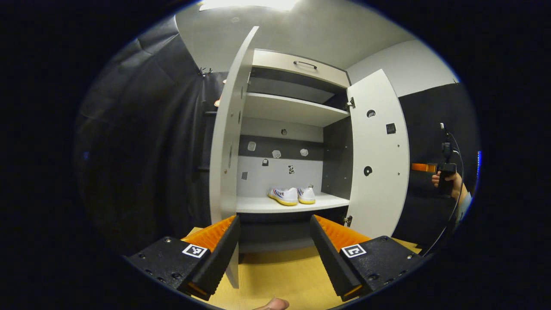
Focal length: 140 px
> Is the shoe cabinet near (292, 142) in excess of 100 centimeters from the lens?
Nope
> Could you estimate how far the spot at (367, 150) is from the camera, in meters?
0.431 meters
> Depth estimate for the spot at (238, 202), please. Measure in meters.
0.471 meters
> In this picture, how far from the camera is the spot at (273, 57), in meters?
0.475 meters
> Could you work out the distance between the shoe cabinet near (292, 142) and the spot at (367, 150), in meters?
0.390 meters
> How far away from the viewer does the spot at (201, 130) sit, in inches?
32.5 inches
